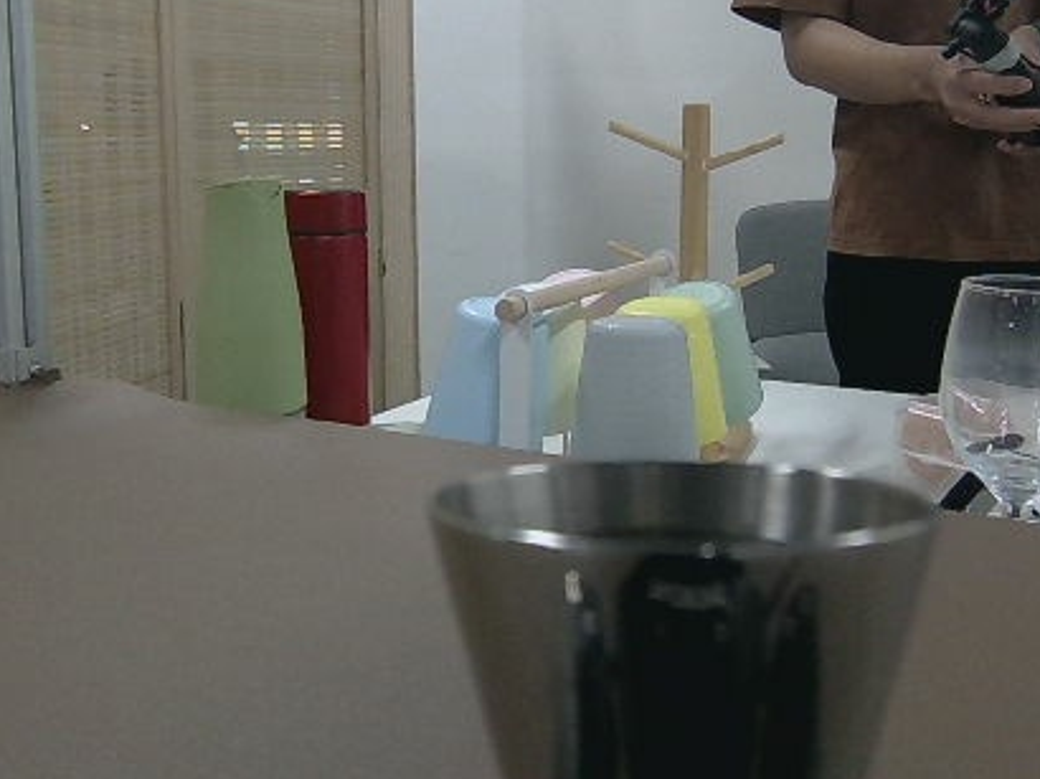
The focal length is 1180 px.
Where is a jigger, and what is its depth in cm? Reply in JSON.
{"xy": [683, 630], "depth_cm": 17.2}
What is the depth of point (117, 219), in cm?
148.0
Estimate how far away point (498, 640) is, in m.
0.194
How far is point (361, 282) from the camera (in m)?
0.836
